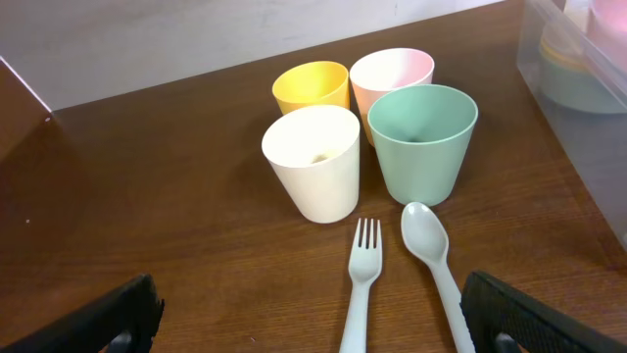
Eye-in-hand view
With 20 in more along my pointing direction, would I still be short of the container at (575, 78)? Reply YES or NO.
NO
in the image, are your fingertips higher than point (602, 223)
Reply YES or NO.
NO.
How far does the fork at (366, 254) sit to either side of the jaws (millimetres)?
Best guess: 41 mm right.
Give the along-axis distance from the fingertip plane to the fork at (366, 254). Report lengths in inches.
The fork at (366, 254) is 5.1 in ahead.
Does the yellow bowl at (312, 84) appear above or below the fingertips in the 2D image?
In the 2D image, the yellow bowl at (312, 84) is above the fingertips.
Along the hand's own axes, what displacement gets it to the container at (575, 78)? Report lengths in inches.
Move the gripper 8.8 in right, 1.2 in up and 8.3 in forward.
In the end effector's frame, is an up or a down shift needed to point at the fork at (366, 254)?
In gripper coordinates, the vertical direction toward the fork at (366, 254) is down.
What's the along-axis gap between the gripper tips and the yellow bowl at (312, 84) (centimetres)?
Something like 28.4 cm.
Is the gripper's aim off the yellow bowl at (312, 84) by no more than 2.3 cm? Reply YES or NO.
YES
